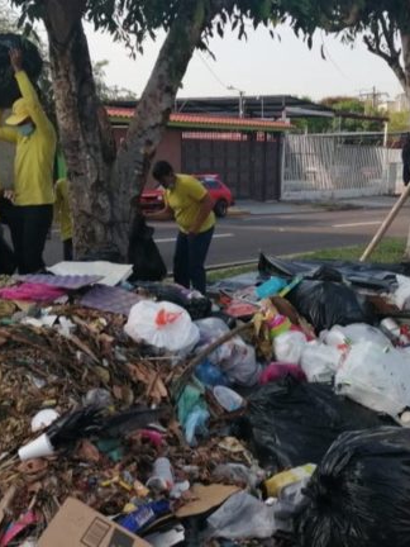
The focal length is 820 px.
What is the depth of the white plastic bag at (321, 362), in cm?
480.5
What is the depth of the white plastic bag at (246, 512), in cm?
316.2
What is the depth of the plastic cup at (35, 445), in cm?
319.5
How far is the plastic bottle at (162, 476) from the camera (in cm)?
330.7
